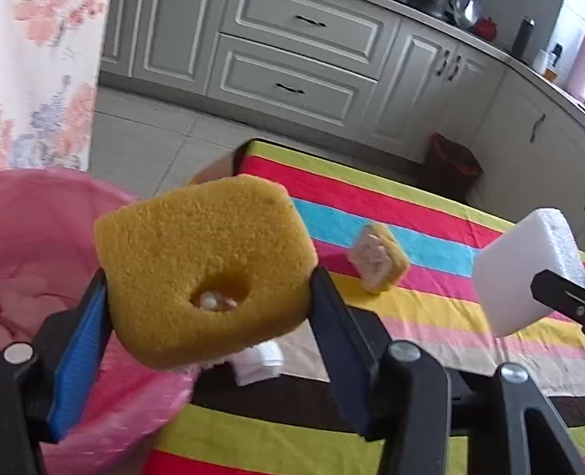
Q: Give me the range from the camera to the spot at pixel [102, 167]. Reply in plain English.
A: 1331 mm from the camera.
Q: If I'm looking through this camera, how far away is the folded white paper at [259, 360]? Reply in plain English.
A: Estimated at 286 mm.
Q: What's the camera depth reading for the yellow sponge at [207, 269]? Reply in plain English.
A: The depth is 115 mm.
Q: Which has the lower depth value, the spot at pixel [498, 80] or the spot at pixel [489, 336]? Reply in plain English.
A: Looks like the spot at pixel [489, 336].
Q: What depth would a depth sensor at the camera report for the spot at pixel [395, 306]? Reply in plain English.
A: Approximately 415 mm.
